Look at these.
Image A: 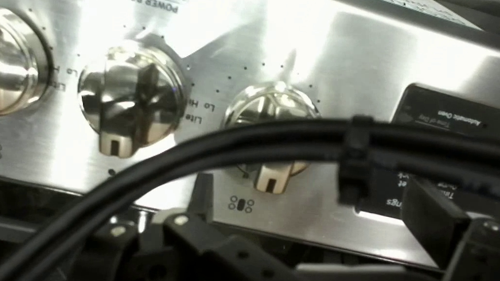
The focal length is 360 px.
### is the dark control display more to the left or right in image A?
Right

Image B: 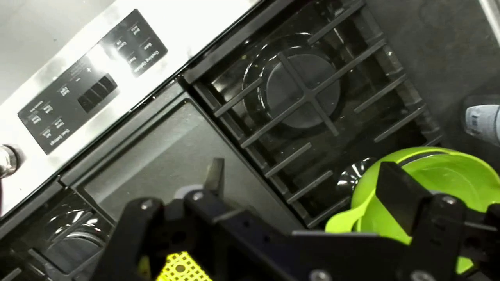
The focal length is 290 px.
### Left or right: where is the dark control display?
Left

